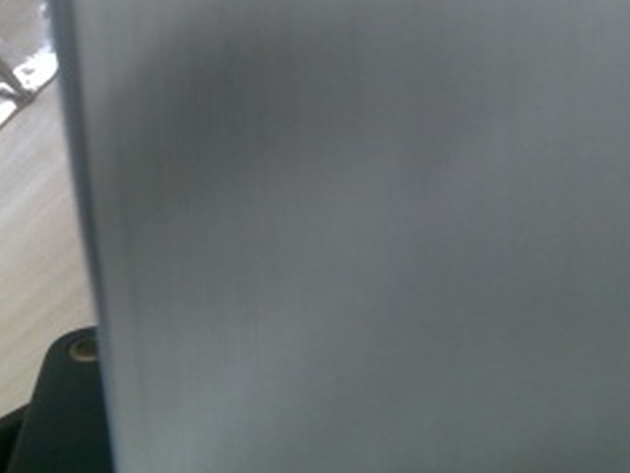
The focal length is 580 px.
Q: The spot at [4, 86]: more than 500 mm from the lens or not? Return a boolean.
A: False
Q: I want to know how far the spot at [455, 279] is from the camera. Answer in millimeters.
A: 55 mm
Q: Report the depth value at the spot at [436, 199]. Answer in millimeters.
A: 54 mm
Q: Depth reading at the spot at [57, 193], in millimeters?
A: 290 mm
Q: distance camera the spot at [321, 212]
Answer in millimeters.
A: 53 mm
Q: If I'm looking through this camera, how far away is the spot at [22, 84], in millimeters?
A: 277 mm
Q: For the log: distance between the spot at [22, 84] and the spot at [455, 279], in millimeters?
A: 287 mm
